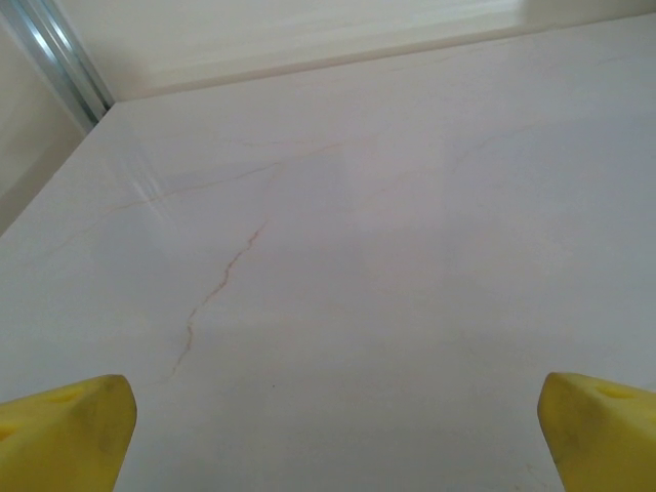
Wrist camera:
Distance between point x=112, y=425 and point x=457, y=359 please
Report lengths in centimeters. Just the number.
12.8
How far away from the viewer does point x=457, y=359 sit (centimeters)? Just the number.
16.6
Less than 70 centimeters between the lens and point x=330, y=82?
yes
